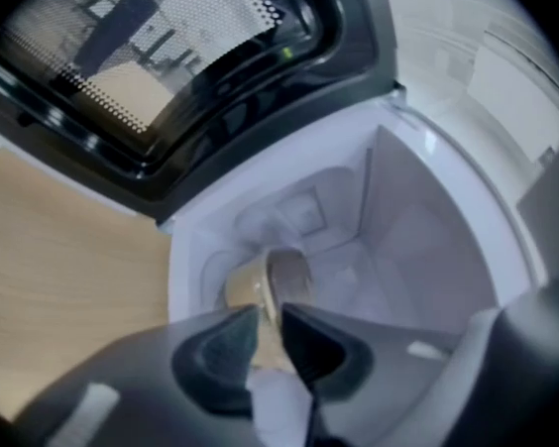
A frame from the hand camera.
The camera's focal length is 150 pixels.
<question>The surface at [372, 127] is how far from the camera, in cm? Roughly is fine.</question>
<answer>Somewhere near 8 centimeters.</answer>
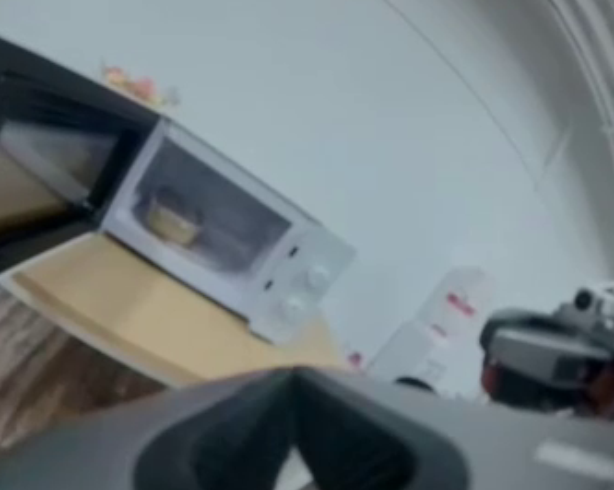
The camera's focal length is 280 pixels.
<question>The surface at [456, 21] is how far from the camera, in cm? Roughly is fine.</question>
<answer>Somewhere near 124 centimeters.</answer>
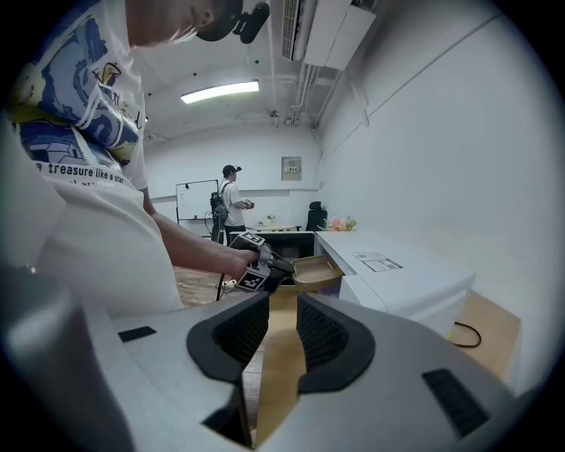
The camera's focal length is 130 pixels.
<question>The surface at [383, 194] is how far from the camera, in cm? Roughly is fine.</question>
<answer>Somewhere near 108 centimeters.</answer>
